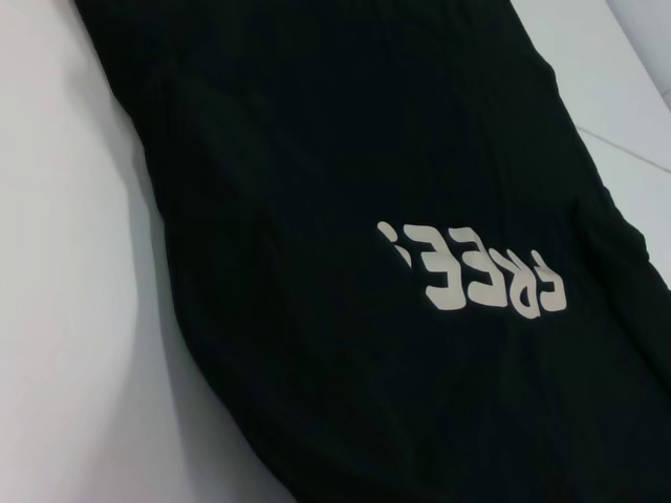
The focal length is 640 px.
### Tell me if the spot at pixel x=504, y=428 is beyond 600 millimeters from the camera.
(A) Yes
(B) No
B

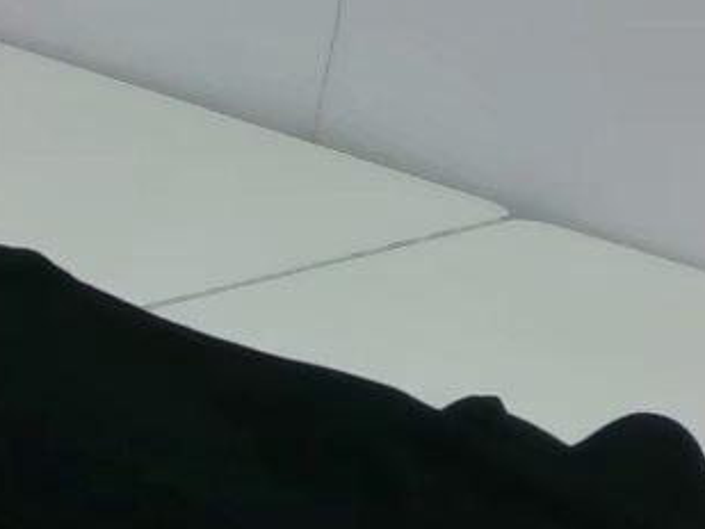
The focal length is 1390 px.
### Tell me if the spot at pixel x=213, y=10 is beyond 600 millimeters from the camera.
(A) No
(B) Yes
B

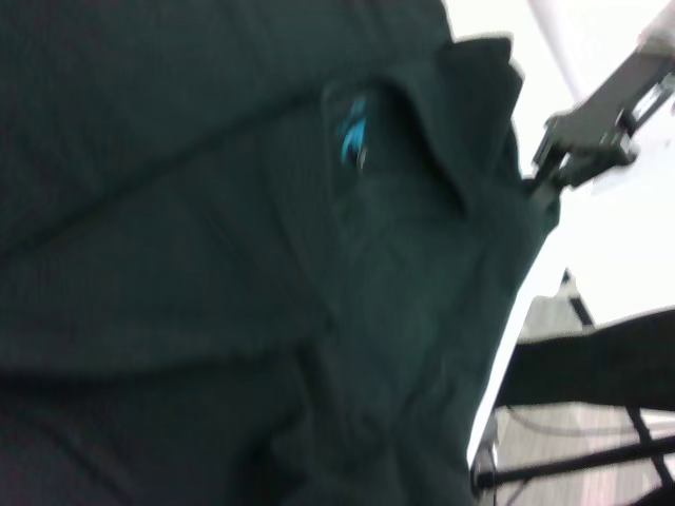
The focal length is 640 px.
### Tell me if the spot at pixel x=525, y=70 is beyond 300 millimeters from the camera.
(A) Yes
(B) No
A

